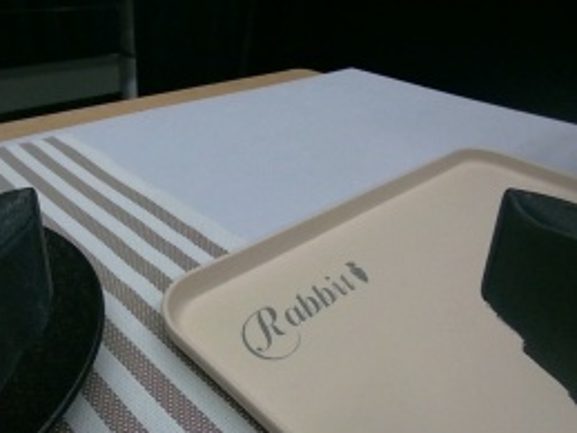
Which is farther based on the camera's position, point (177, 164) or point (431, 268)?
point (177, 164)

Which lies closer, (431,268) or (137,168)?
(431,268)

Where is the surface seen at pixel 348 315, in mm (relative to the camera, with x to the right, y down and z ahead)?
(31, 53, 264)

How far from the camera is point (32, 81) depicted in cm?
155.3

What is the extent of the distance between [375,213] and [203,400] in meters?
0.211

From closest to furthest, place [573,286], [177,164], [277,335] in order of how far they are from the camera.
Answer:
1. [573,286]
2. [277,335]
3. [177,164]

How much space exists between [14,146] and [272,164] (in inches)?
9.03

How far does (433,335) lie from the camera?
260 mm

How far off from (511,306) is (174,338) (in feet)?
0.542

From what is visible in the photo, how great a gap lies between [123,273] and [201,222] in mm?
78

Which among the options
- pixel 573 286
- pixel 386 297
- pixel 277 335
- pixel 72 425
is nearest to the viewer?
pixel 573 286

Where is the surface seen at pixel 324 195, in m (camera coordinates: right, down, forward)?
(0.027, -0.017, 0.395)

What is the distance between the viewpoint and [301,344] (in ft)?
0.784

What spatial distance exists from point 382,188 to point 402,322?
14.6 centimetres

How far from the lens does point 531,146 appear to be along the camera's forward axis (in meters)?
0.566

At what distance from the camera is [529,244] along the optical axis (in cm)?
8.6

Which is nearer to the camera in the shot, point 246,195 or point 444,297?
point 444,297

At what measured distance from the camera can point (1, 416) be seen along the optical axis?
0.168m

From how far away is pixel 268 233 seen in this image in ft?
1.088

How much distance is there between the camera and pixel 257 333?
0.241m

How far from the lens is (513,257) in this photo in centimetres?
9.0

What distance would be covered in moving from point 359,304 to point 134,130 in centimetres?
30.4

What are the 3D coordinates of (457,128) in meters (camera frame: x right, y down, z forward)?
(0.195, -0.102, 0.596)
